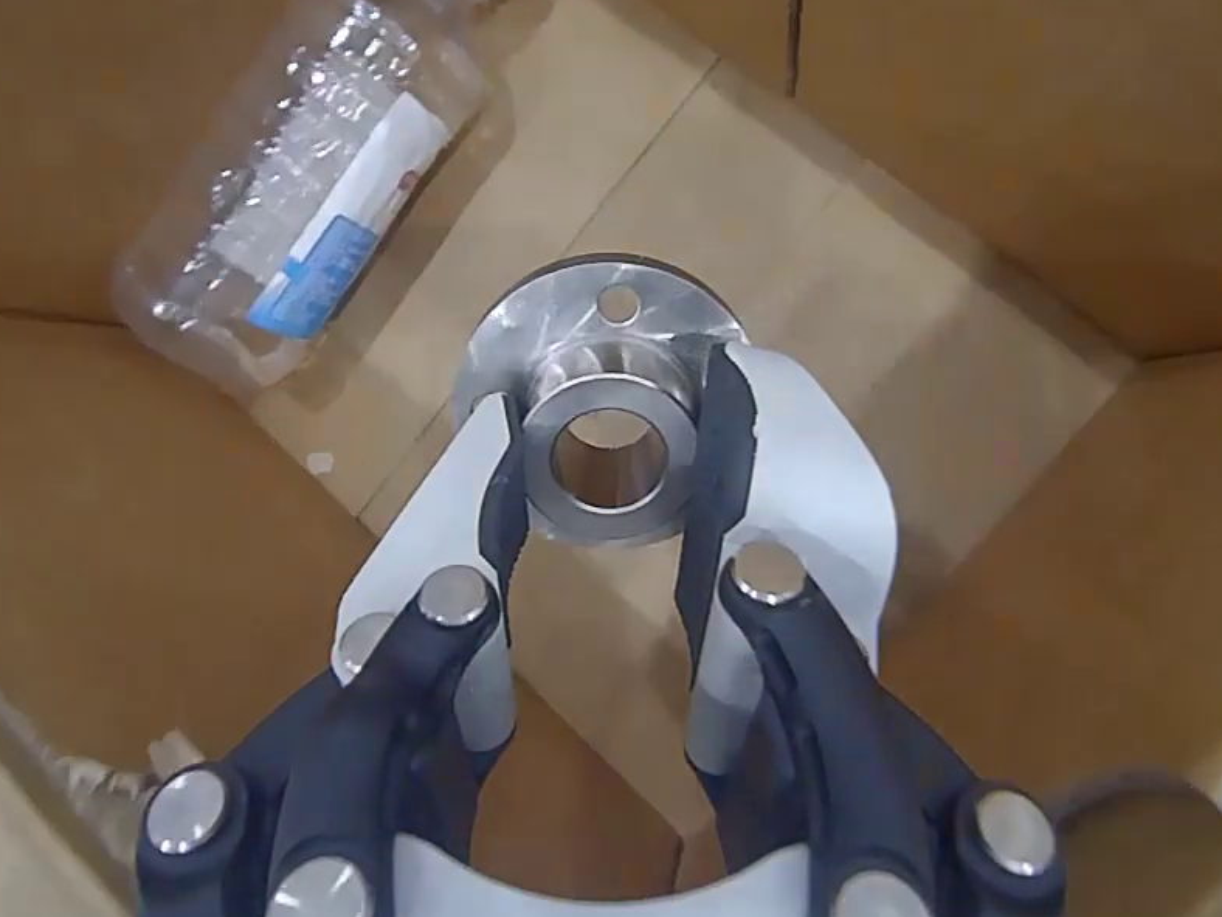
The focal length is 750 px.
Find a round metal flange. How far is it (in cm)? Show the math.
Location: (602, 346)
Opposite edges: (541, 529), (636, 258)
Size in pixels = sqrt((636 - 541)**2 + (529 - 258)**2) = 287 px
True size ~ 5.1 cm
Depth = focal length * true size / size in pixels = 750 * 5.1 / 287 = 13.3 cm
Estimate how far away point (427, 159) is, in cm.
25.0
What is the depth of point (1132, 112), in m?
0.135
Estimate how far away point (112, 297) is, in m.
0.249
